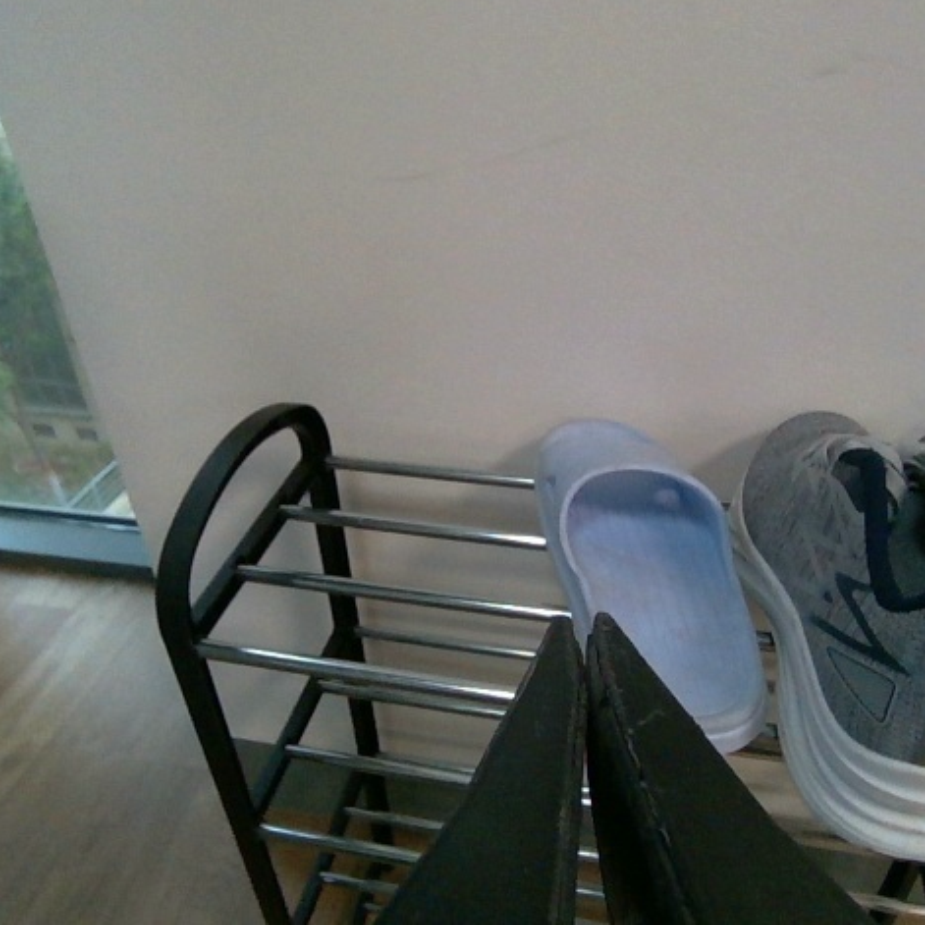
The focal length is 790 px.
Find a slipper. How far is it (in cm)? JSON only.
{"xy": [635, 531], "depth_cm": 44.1}
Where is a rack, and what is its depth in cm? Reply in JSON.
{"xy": [378, 821], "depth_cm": 70.2}
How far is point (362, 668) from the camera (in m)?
0.400
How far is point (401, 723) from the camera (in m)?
0.724
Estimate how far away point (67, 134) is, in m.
0.483
